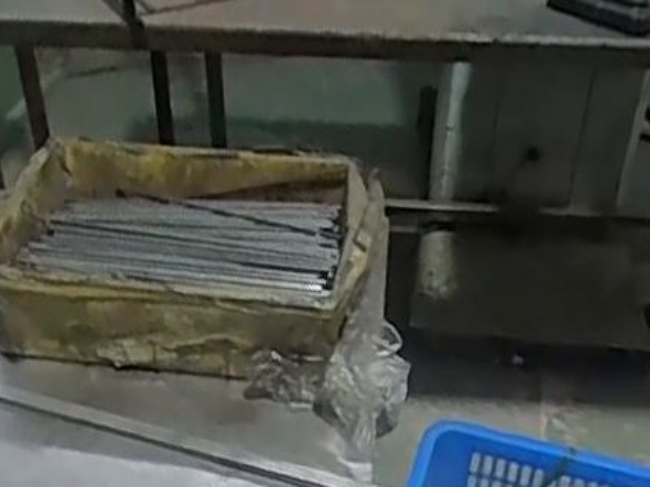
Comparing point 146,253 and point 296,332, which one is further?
point 146,253

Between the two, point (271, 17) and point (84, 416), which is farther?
point (271, 17)

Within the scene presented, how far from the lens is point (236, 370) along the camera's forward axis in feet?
1.909

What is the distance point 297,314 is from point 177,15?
0.506 meters

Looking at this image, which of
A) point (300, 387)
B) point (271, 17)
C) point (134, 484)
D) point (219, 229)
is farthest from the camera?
point (271, 17)

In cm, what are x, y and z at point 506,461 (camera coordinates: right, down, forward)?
(22.5, 27.1, 110.7)

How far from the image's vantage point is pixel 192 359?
584 millimetres

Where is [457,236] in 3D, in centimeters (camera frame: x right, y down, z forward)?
(28.3, -1.5, 190.4)

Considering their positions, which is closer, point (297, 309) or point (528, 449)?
point (297, 309)

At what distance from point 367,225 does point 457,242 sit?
1.314 m

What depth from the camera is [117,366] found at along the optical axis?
594 mm

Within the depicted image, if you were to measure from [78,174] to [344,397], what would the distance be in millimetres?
307

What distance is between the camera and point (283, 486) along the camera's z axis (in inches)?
20.40

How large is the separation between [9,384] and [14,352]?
0.084 feet

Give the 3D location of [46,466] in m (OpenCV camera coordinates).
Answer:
(-0.166, 0.133, 0.532)

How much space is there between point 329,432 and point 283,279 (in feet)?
0.368

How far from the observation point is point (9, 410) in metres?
0.562

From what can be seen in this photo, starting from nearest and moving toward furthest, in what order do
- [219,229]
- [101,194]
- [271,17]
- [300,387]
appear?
[300,387] → [219,229] → [101,194] → [271,17]

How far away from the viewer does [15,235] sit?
610 millimetres

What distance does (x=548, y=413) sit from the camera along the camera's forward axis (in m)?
1.536

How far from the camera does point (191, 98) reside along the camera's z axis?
2.503 m

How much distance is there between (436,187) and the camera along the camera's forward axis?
2.058m

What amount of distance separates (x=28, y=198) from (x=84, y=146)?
3.17 inches
